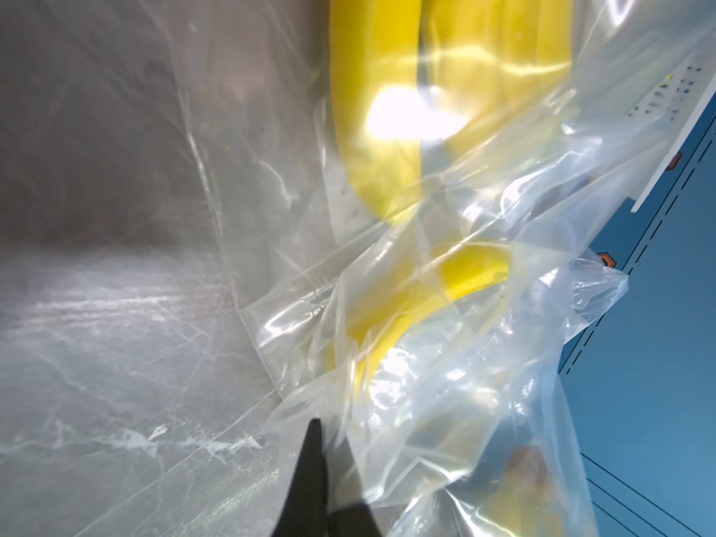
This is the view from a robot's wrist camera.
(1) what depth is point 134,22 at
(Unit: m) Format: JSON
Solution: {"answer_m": 0.07}
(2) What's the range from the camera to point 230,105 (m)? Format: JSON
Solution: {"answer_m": 0.09}
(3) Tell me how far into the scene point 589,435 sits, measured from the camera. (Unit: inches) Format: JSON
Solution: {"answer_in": 27}
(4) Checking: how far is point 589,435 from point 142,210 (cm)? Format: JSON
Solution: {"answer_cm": 87}
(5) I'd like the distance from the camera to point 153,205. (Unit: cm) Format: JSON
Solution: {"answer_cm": 9}
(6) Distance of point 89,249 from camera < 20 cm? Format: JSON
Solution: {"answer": true}
